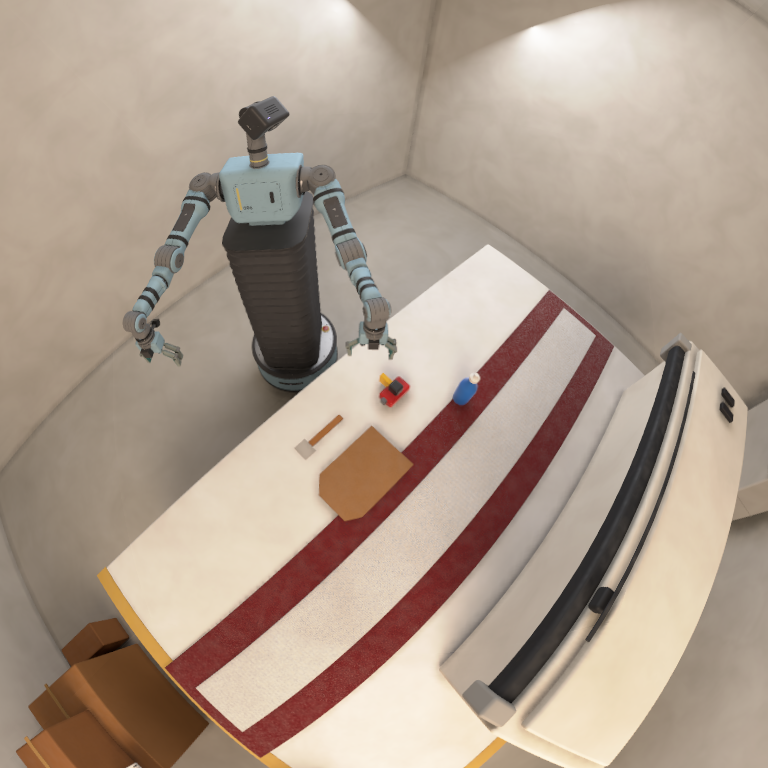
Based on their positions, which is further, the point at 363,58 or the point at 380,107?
the point at 380,107

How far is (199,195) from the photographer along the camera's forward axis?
918 millimetres

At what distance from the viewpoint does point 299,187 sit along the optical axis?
973mm

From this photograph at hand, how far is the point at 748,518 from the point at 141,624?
3831 millimetres

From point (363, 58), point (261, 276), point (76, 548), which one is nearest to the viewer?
point (261, 276)

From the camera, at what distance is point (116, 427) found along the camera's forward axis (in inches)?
70.75

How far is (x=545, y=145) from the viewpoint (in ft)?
6.80

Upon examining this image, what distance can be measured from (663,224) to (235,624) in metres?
3.35

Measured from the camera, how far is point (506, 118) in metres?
2.12

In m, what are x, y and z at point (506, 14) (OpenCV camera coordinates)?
(0.906, -2.732, 1.370)

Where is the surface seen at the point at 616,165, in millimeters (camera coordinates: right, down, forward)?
(1706, -1603, 1770)

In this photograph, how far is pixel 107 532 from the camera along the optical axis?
4.918 ft

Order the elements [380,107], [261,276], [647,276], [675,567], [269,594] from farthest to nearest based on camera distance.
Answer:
[380,107]
[647,276]
[261,276]
[269,594]
[675,567]

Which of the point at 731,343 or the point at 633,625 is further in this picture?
the point at 731,343

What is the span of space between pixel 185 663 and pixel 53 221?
7.041 feet

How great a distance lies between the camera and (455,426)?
1236 mm

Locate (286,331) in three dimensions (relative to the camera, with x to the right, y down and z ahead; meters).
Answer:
(-0.445, -0.240, 1.524)

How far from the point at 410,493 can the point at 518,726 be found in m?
0.79

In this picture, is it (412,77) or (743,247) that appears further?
(412,77)

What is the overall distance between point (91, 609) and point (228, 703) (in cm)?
144.4

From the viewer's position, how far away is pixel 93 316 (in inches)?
67.21

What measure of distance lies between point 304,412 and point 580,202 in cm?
263.7

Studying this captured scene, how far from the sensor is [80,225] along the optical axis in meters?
1.26
